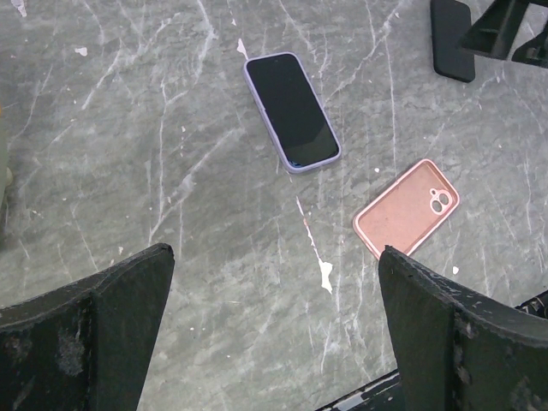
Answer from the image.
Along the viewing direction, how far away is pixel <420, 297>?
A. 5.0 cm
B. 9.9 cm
B. 9.9 cm
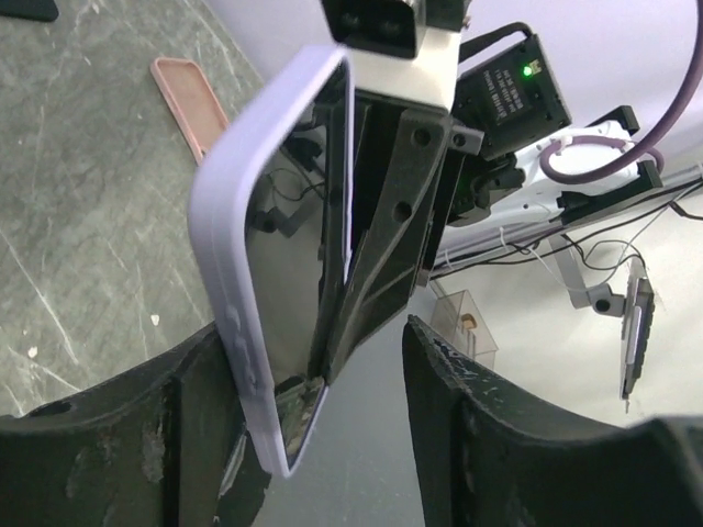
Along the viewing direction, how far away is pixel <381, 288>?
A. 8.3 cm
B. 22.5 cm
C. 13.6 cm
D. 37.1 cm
B. 22.5 cm
